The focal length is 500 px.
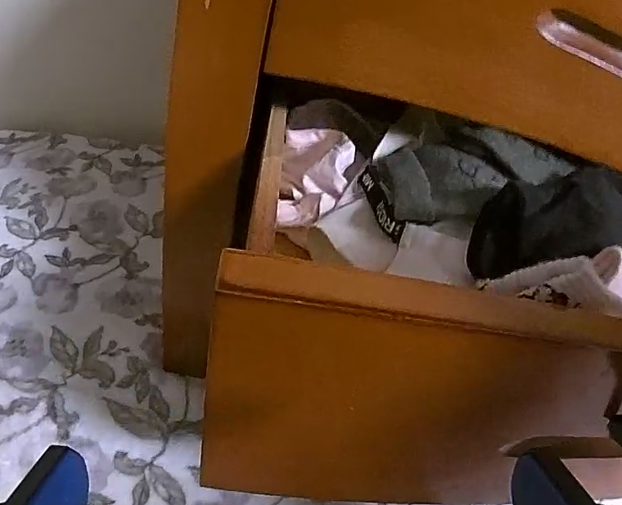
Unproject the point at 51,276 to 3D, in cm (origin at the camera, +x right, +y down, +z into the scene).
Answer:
(-26.4, 1.9, 46.5)

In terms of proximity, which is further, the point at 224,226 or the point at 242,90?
the point at 224,226

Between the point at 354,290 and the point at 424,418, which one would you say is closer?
the point at 354,290

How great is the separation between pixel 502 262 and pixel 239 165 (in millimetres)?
155

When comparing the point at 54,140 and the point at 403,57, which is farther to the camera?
the point at 54,140

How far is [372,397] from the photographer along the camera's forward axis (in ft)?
0.575

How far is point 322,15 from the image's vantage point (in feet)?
0.781

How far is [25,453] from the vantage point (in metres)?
0.326

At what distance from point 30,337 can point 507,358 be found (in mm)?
408

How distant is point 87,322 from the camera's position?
43.3 cm

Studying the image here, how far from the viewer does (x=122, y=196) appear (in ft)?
1.895

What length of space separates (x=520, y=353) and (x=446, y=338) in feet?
0.095

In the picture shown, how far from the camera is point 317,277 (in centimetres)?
15.0

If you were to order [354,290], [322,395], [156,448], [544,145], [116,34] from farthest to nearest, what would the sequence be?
[116,34] → [156,448] → [544,145] → [322,395] → [354,290]

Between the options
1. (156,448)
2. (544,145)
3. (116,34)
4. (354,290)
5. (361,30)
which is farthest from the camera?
(116,34)

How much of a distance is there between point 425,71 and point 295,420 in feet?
0.629

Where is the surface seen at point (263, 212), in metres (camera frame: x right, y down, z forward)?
(-0.022, -0.018, 0.228)

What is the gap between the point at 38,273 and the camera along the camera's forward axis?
462 millimetres

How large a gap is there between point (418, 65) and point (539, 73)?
7.2 centimetres

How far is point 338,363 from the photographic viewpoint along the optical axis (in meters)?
0.165

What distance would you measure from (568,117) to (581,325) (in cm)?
16.6

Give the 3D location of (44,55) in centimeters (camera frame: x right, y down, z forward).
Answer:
(-36.6, -28.7, 59.6)

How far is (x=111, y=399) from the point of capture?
0.382 metres
